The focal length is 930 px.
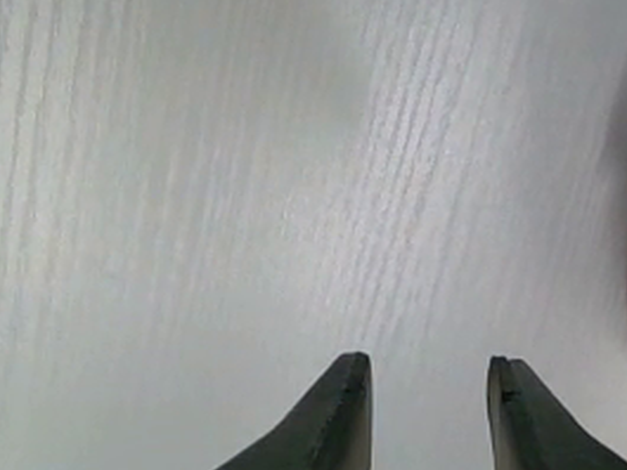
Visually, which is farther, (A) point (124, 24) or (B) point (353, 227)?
(B) point (353, 227)

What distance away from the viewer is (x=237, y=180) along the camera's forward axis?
22.9 centimetres

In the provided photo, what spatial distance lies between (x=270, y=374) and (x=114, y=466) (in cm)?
5.0

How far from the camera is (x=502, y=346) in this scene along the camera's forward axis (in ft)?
0.822

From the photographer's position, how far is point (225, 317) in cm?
24.3

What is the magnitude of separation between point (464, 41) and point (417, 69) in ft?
0.043

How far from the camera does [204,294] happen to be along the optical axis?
9.45 inches

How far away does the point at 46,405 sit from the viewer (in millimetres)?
250

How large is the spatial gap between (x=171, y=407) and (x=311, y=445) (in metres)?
0.154

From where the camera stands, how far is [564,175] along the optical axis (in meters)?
0.233

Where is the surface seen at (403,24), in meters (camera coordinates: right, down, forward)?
(0.021, -0.049, 0.216)

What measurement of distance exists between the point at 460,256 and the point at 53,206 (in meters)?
0.101

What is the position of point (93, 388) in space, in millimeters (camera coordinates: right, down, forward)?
(-56, 40, 249)

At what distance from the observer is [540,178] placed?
23.2cm

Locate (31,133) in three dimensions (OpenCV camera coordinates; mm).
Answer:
(-63, -23, 222)

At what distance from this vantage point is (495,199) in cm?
23.4

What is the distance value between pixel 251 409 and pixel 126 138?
81 mm

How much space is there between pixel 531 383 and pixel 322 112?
11.1 centimetres

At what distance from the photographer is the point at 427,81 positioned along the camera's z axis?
22.1 cm
